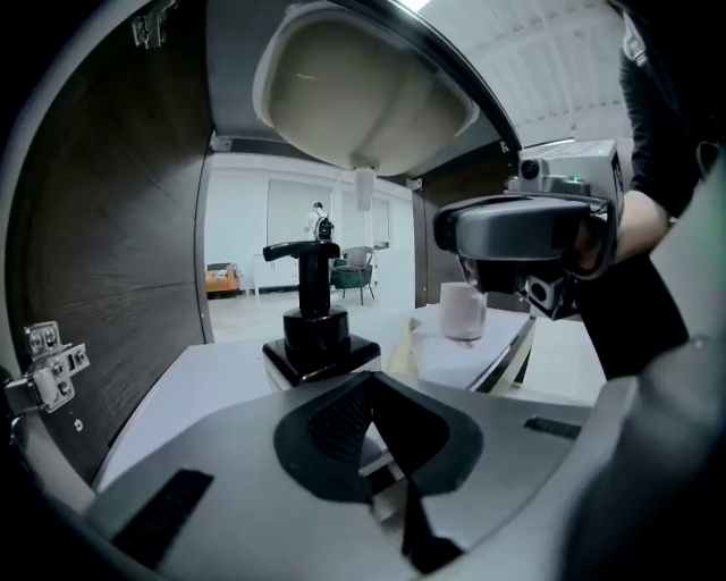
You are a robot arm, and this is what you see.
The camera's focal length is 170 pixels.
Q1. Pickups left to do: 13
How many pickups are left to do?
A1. 13 pickups

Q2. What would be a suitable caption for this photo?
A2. A gripper's wide-angle view from inside a cabinet, looking out into a bright room.

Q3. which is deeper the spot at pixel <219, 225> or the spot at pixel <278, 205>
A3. The spot at pixel <278, 205> is the more distant one.

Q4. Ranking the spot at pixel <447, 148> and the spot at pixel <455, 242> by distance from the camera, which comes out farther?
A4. The spot at pixel <447, 148> sits farther back.

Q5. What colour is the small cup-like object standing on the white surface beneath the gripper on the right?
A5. Pale pink

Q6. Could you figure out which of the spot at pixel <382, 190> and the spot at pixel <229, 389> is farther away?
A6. The spot at pixel <382, 190> is deeper.

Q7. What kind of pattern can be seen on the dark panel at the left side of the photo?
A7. It has a wood-grain pattern.

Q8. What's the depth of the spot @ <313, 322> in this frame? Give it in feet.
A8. Close to 0.3 feet.

